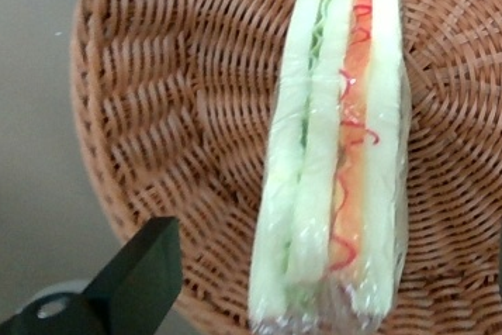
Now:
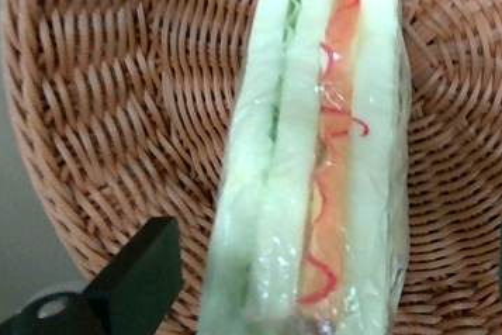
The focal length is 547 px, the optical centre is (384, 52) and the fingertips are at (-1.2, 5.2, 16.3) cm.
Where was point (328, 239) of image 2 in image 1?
[349, 222]
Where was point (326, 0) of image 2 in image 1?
[343, 35]
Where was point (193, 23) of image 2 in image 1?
[226, 49]
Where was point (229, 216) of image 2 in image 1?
[272, 204]
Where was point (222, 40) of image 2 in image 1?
[251, 64]
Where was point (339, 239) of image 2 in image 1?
[358, 222]
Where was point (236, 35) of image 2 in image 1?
[263, 60]
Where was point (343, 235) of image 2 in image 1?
[361, 219]
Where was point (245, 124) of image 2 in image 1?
[281, 134]
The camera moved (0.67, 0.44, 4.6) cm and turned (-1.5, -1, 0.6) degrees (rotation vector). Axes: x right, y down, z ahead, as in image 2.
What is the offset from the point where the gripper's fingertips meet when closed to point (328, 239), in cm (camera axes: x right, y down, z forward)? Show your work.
In image 1: (349, 222)
Lens distortion: small
Corrected for the turn = (349, 222) rotated by (1.5, 1, -0.6) degrees = (361, 207)
Parallax in x = 361 - 328 = 33 px
Pixels from centre = 361 - 384 = -23 px
Depth = (focal length * move right - pixels from centre * move ahead) / parallax = (547 * 0.67 - (-23) * 4.6) / 33 = (366.49 - (-105.8)) / 33 = 472.29 / 33 = 14.3 cm
Right of the camera = (x - centre x) * depth / focal length = (328 - 384) * 14.3 / 547 = -1.5 cm
Down from the camera = (y - centre y) * depth / focal length = (239 - 52) * 14.3 / 547 = 4.9 cm
Offset = (right, down, depth) - fingertips = (-1.5, 4.9, 14.3) - (-1.2, 5.2, 16.3) = (-0.3, -0.3, -2.0) cm
Between the fingers? yes
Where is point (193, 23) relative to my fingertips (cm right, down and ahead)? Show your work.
In image 1: (226, 49)
Lens distortion: small
Corrected for the turn = (226, 49) rotated by (1.5, 1, -0.6) degrees = (236, 36)
Parallax in x = 236 - 193 = 43 px
Pixels from centre = 236 - 384 = -148 px
Depth = (focal length * move right - pixels from centre * move ahead) / parallax = (547 * 0.67 - (-148) * 4.6) / 43 = (366.49 - (-680.8)) / 43 = 1047.29 / 43 = 24.4 cm
Right of the camera = (x - centre x) * depth / focal length = (193 - 384) * 24.4 / 547 = -8.5 cm
Down from the camera = (y - centre y) * depth / focal length = (23 - 52) * 24.4 / 547 = -1.3 cm
Offset = (right, down, depth) - fingertips = (-8.5, -1.3, 24.4) - (-1.2, 5.2, 16.3) = (-7.3, -6.5, 8.1) cm
Between the fingers? no
